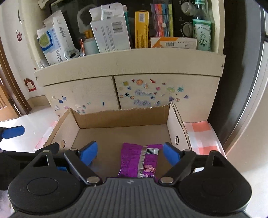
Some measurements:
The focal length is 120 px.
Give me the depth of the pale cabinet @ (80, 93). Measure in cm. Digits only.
33.0
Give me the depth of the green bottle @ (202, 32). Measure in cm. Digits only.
20.3
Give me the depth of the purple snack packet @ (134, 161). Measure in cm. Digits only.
22.3
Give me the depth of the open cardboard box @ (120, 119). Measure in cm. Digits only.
33.8
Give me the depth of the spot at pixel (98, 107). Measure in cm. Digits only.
35.5
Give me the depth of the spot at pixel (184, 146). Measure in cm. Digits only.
20.6
